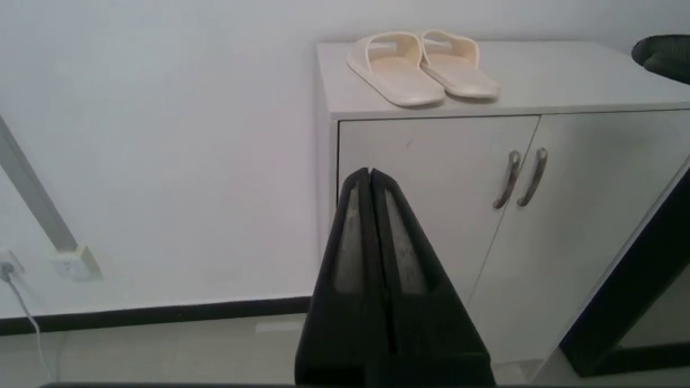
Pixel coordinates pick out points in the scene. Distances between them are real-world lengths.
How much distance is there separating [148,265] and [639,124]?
92.2cm

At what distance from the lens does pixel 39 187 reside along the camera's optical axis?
0.664m

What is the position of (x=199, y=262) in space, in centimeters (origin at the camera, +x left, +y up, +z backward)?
(33.6, -15.7, -83.4)

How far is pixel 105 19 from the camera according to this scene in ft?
1.748

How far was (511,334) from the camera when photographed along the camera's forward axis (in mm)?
713

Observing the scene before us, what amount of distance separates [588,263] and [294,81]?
571mm

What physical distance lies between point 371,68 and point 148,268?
0.701 m

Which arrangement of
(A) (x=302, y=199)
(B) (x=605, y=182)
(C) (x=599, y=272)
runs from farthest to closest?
1. (A) (x=302, y=199)
2. (C) (x=599, y=272)
3. (B) (x=605, y=182)

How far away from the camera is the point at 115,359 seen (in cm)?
86.6

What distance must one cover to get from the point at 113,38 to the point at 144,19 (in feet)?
0.192

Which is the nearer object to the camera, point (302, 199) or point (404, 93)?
point (404, 93)

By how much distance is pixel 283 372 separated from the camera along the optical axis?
34.23 inches

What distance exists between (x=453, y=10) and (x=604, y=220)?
40.3 centimetres

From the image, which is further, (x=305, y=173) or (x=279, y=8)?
(x=305, y=173)

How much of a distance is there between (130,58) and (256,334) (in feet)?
2.254

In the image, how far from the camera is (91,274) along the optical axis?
809 mm

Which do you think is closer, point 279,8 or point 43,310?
point 279,8

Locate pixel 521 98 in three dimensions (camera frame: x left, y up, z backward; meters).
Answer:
(-0.202, 0.109, -0.419)

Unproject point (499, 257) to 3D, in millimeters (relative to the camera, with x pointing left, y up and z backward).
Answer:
(-236, -97, -560)

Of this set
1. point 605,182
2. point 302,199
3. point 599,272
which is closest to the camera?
point 605,182

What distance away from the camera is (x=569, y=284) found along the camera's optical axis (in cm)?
62.5

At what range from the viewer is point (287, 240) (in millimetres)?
830

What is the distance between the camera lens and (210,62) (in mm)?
587
